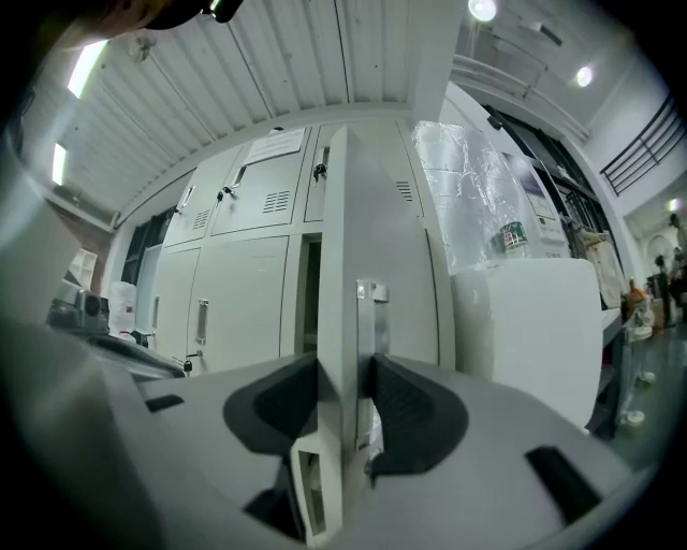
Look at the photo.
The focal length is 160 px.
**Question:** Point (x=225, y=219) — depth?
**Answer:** approximately 381 mm

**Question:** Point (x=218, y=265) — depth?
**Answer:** approximately 343 mm

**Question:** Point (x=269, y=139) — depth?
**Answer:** approximately 462 mm

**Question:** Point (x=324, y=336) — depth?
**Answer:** approximately 92 mm

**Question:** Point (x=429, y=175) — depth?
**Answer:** approximately 407 mm

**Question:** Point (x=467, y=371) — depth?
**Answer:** approximately 226 mm

